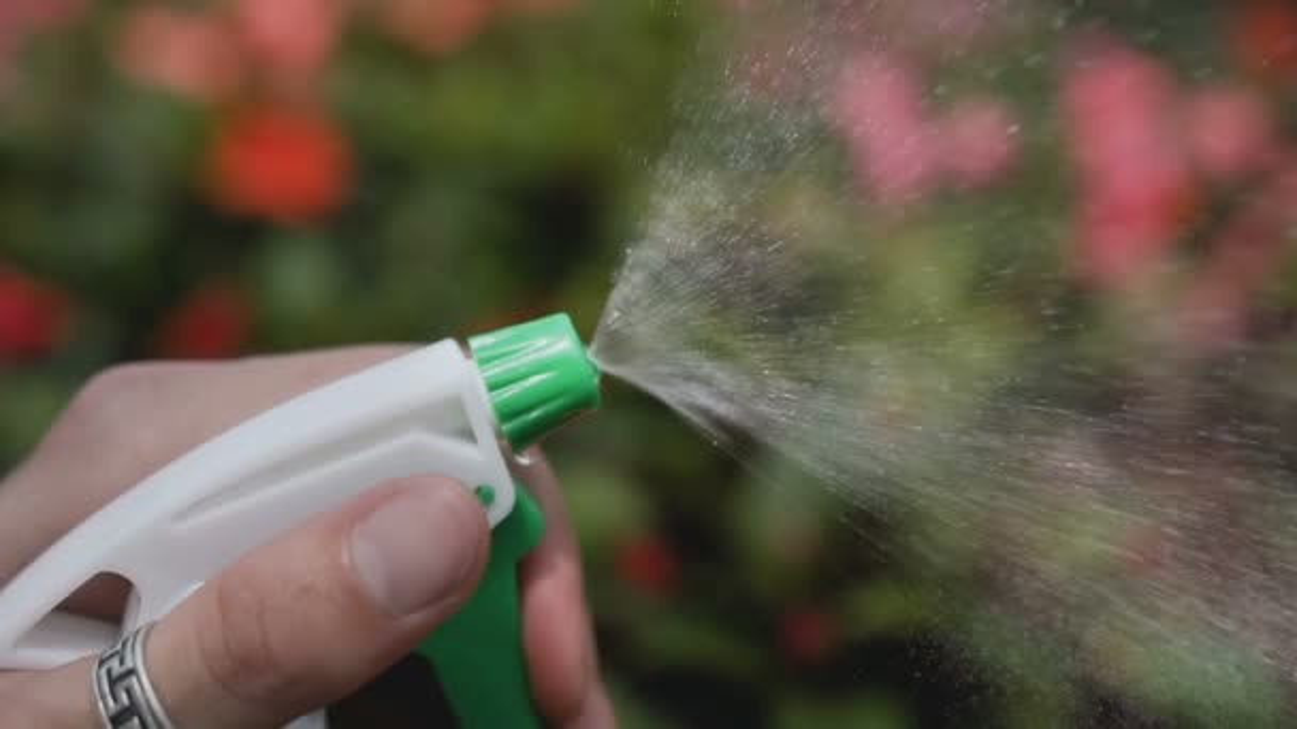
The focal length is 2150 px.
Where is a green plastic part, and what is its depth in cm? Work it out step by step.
Position in the image: (536, 376)
Endpoints: (523, 325), (549, 431)
Apparent span = √((549 - 523)² + (431 - 325)²) = 109 px
Actual span ≈ 2.0 cm
Depth = focal length × actual span / apparent span = 2150 × 2.0 / 109 = 39.4 cm
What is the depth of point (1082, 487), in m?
0.437
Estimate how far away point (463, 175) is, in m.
0.581
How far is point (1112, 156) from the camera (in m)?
0.501
